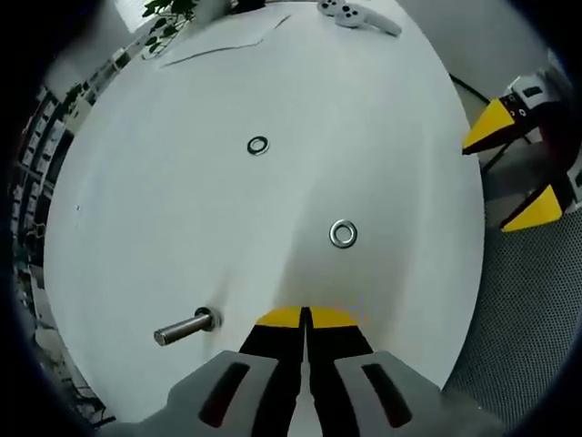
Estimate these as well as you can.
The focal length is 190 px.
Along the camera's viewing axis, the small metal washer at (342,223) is 13 cm out.
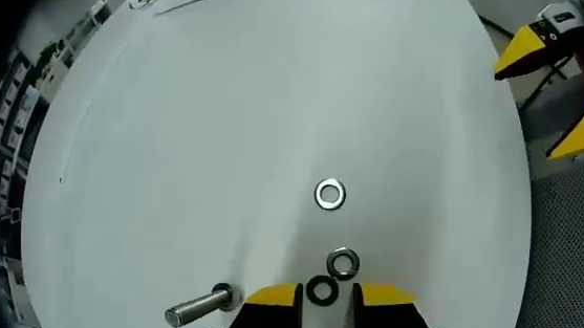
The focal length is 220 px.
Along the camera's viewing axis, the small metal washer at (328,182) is 14 cm out.
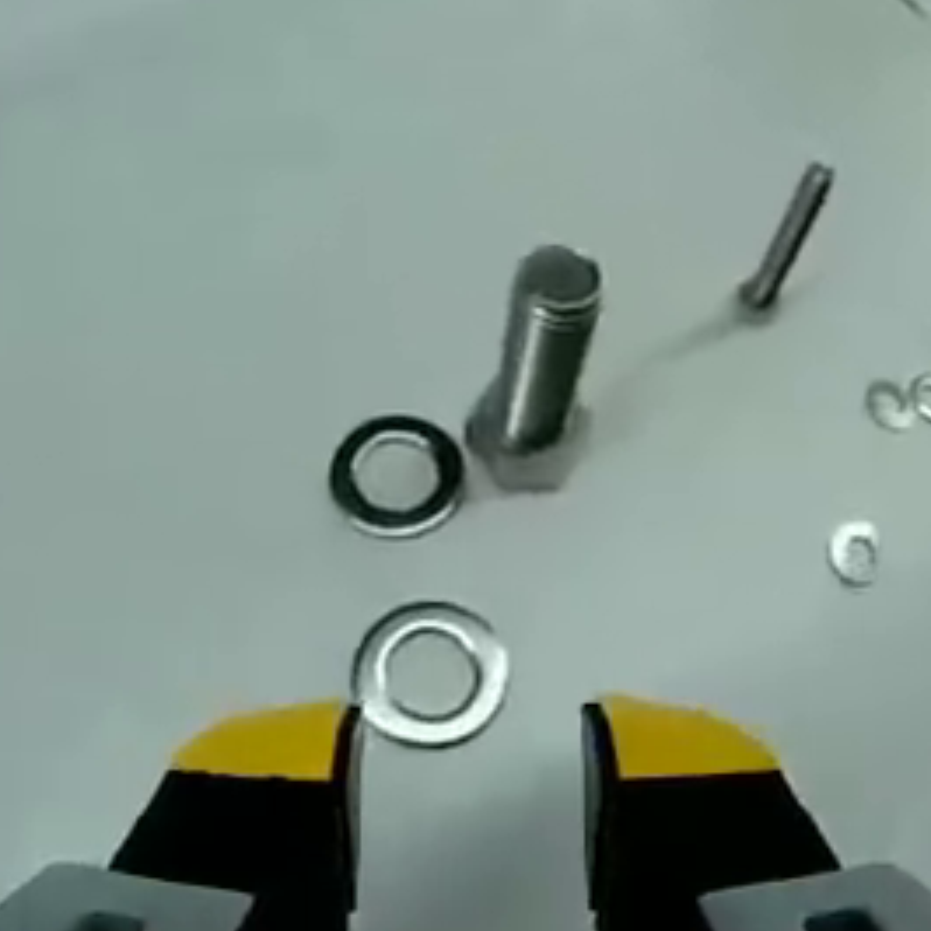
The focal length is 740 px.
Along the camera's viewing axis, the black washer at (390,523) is 19 cm out.
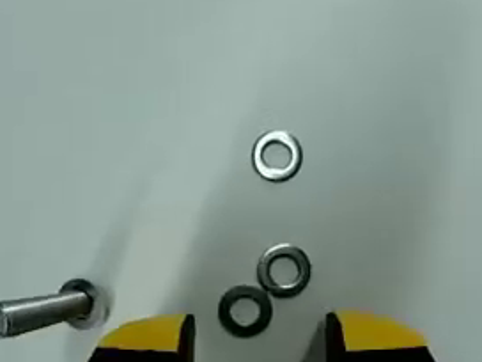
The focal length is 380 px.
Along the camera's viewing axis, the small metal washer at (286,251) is 13 cm out.
